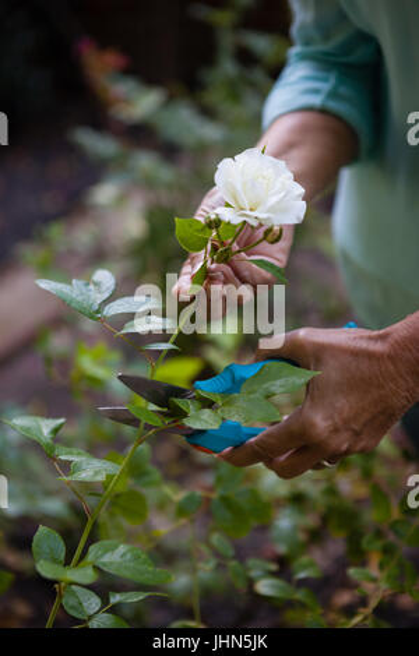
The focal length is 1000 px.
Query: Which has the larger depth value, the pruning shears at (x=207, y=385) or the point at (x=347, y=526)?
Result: point at (x=347, y=526)
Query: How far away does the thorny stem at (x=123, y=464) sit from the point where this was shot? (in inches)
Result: 26.7
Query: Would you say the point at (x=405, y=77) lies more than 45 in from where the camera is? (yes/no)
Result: no
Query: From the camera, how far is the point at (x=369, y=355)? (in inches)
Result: 27.3
